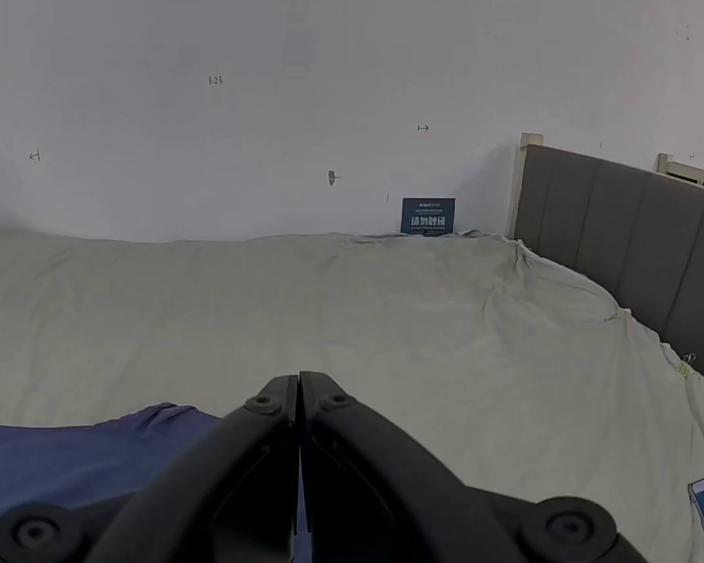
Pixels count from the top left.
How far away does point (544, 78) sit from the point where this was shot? Approximately 103.0 centimetres.
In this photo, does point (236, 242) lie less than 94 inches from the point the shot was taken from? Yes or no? Yes
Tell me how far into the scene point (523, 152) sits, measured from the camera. 104.7 centimetres or so.
